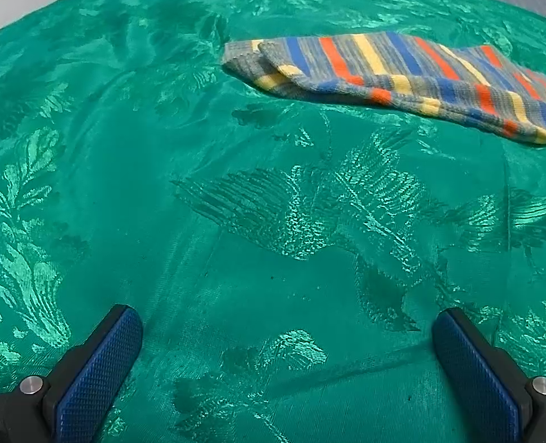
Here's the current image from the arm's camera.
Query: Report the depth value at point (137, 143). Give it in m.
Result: It's 0.127 meters away.
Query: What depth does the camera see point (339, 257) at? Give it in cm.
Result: Its depth is about 9.8 centimeters.
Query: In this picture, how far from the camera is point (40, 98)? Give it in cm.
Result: Roughly 14.9 centimeters from the viewpoint.
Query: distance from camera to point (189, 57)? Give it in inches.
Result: The camera is 7.3 inches from point (189, 57).
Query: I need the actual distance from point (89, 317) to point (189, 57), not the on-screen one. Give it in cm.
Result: It's about 16.0 centimeters.
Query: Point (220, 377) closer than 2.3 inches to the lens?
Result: No.
